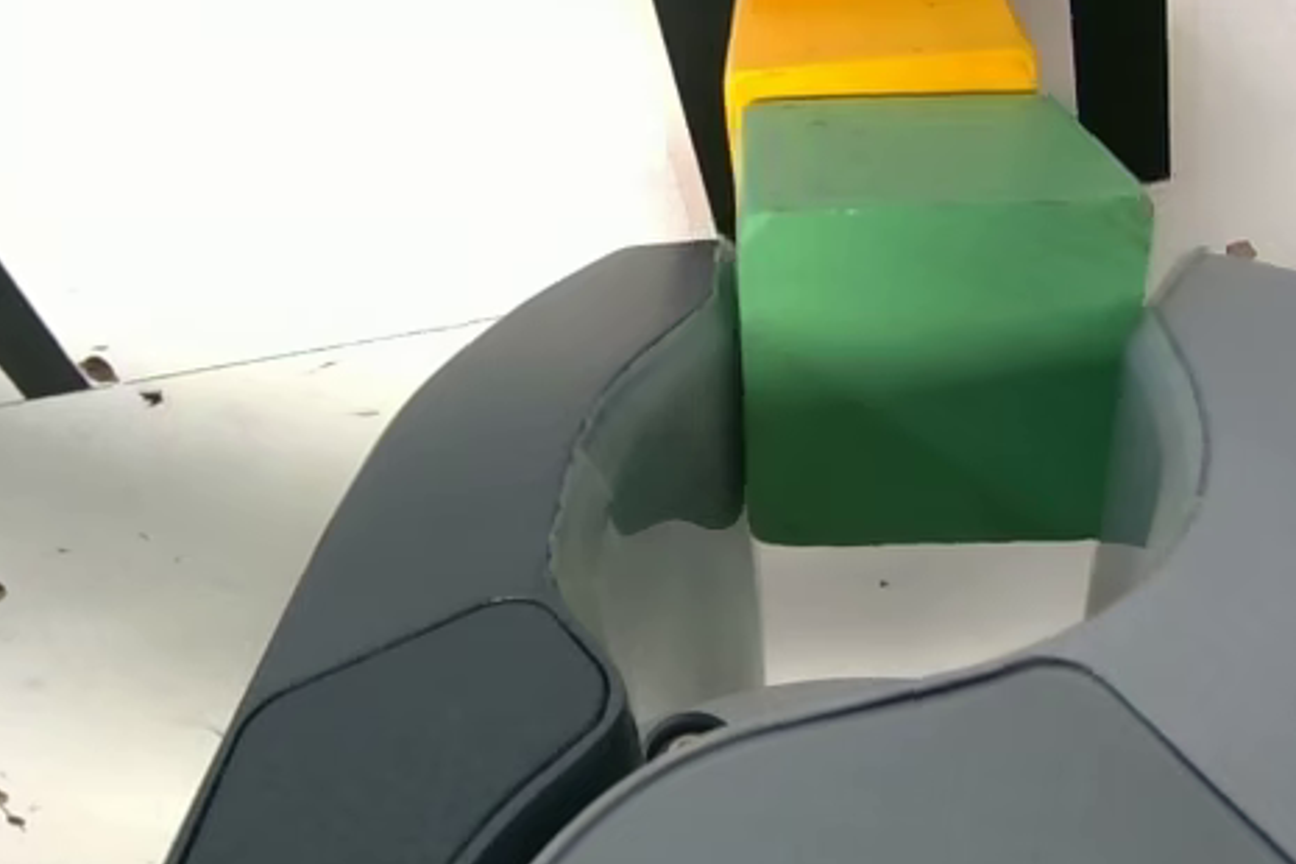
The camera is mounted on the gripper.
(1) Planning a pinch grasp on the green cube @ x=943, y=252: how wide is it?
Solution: 0.036 m
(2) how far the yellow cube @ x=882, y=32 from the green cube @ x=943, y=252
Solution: 0.059 m
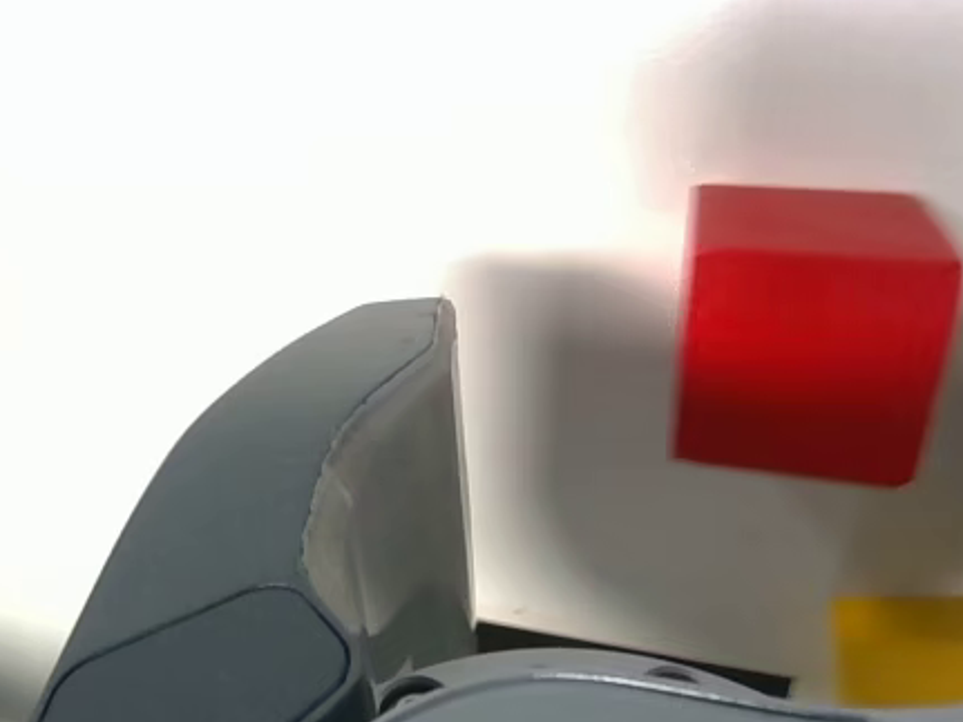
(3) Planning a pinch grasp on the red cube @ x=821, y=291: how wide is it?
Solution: 0.040 m
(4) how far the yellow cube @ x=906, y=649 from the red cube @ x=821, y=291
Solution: 0.100 m
